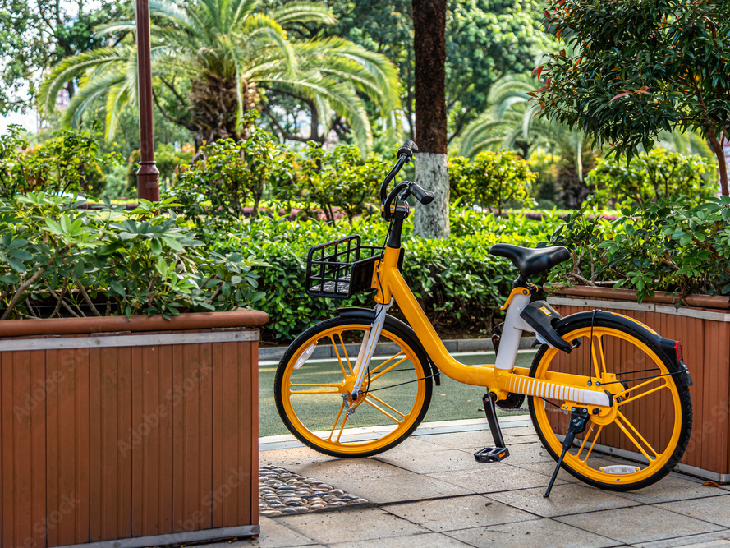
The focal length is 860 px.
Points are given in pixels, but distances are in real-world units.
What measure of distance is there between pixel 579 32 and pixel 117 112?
54.9ft

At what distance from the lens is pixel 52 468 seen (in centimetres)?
338

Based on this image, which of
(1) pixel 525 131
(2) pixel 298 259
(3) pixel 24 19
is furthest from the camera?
(3) pixel 24 19

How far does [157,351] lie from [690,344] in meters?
2.70

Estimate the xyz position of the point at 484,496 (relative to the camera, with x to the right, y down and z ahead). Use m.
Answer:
(0.59, 1.11, 4.26)

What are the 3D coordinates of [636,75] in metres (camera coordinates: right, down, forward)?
(1.70, -1.24, 5.33)

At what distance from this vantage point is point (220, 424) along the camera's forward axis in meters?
3.59

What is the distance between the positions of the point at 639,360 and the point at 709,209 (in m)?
0.88

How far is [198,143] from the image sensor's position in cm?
2083

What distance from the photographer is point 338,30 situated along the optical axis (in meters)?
33.0

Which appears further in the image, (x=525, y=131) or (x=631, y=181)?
(x=525, y=131)

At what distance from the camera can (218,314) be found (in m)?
3.57

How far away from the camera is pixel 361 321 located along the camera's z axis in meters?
4.87

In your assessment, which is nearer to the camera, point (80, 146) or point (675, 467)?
point (675, 467)

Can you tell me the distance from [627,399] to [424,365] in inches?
47.0

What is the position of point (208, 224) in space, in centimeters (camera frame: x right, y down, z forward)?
(-191, -60, 1052)

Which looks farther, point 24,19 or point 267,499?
point 24,19

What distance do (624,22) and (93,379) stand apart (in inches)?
155

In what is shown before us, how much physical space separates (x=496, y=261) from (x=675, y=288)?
5.83 meters

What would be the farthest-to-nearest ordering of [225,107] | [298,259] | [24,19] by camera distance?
[24,19] → [225,107] → [298,259]

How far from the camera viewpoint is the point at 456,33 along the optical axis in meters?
34.7

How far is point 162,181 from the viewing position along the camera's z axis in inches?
1429

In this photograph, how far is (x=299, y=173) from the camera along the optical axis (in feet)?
41.2
